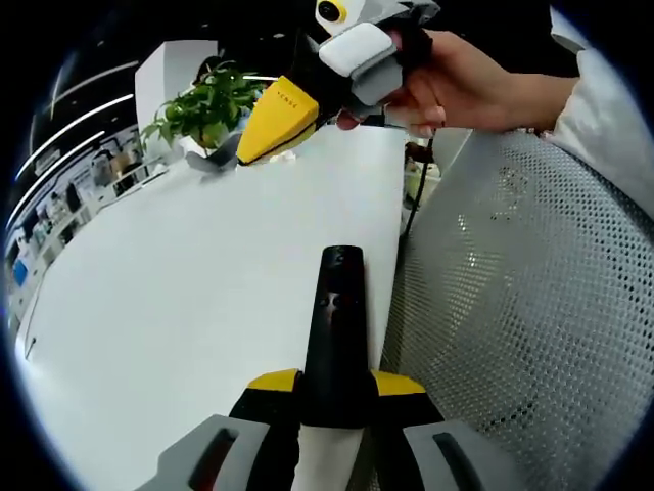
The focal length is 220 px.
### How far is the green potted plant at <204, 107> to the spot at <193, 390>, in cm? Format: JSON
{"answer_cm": 60.7}

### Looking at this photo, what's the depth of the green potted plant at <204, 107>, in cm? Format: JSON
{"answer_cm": 37.2}

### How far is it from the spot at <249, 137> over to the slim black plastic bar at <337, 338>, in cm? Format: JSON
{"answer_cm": 11.8}

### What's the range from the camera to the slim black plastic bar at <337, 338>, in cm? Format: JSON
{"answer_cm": 11.8}

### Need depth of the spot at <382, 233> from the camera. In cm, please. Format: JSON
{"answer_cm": 24.2}

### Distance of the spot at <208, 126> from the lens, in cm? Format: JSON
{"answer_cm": 41.0}

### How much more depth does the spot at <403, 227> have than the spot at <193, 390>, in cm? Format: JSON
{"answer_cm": 15.1}

